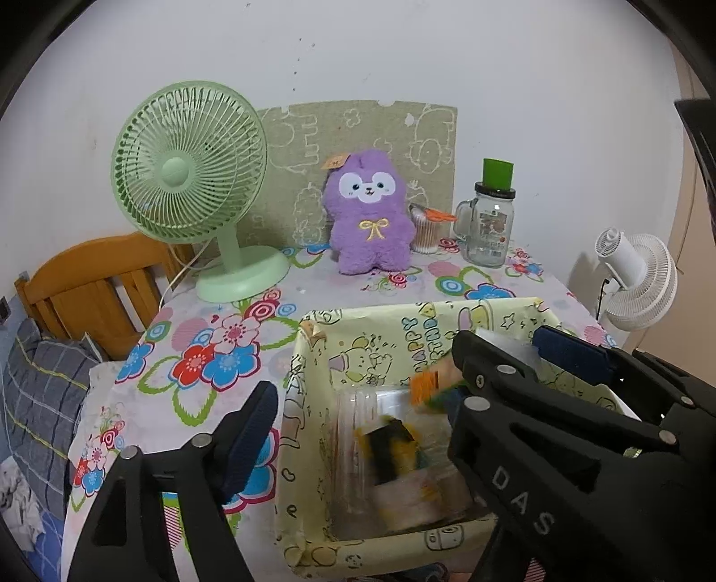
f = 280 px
1. Wider than 5.9 centimetres? I mean the purple plush toy.
yes
2. Between the purple plush toy located at (364, 197) and the green lid located at (496, 170), how far is it?
I get 21.9 centimetres.
3. The purple plush toy — depth?
That's 40.1 centimetres.
